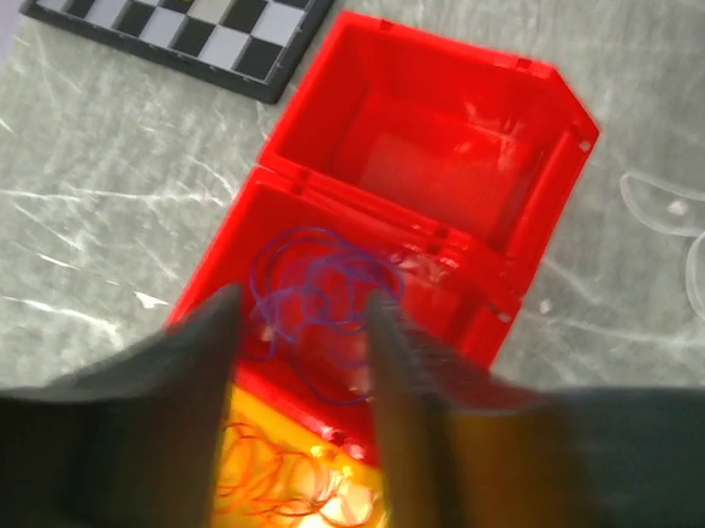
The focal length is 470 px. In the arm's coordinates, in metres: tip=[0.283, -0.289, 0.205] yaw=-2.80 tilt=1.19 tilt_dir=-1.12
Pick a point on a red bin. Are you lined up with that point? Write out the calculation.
Red bin: pixel (420, 45)
Where the gripper would land if lowered straight down: (389, 347)
Gap right in the image: about 0.036 m
Gap up in the image: about 0.177 m
Image right, in the arm's axes = (cos(yaw), sin(yaw)) = (cos(-2.80), sin(-2.80)) = (-0.942, -0.335)
Image up, in the arm's axes = (-sin(yaw), cos(yaw)) = (0.335, -0.942)
Move = gap right * image right + gap up * image up = 0.036 * (-0.942, -0.335) + 0.177 * (0.335, -0.942) = (0.025, -0.179) m
Target = tip + move = (0.283, -0.289) + (0.025, -0.179) = (0.308, -0.468) m
Length of the move = sqrt(0.025^2 + (-0.179)^2) = 0.181 m
Lined up (within 0.02 m)? 0.181 >= 0.02, so no
